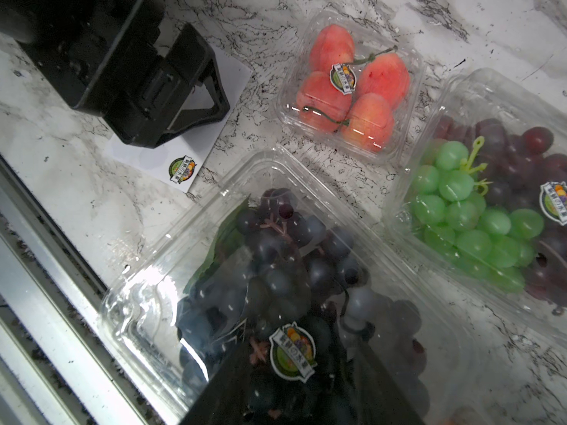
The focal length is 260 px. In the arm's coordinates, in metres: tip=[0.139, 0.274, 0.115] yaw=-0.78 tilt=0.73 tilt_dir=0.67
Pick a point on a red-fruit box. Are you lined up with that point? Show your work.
Red-fruit box: at (347, 95)
Where the gripper would land if lowered straight down: (297, 340)
Offset right in the picture ≈ 0.039 m
Offset up in the picture ≈ 0.161 m
Picture right, in the arm's axes = (cos(yaw), sin(yaw)) = (cos(-0.78), sin(-0.78)) = (0.711, -0.703)
Picture up, in the arm's axes = (-sin(yaw), cos(yaw)) = (0.703, 0.711)
Move = offset right × picture right + offset up × picture up = 0.039 × (0.711, -0.703) + 0.161 × (0.703, 0.711) = (0.141, 0.087) m
Goal = tip + move = (0.139, 0.274) + (0.141, 0.087) = (0.280, 0.361) m
Length of the move = √(0.141² + 0.087²) = 0.166 m
Lined up (within 0.02 m)? 0.166 ≥ 0.02, so no
